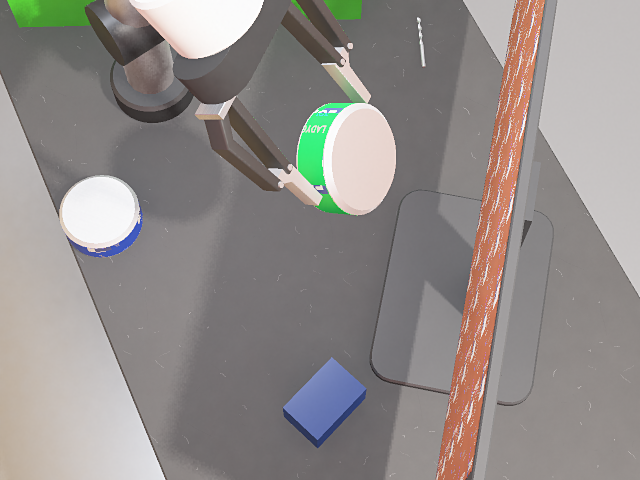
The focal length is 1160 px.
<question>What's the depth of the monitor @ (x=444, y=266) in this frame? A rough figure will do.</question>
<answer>about 1.2m</answer>
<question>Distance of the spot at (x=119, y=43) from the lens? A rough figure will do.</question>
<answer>about 1.2m</answer>
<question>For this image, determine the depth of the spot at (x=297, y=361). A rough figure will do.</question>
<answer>about 1.2m</answer>
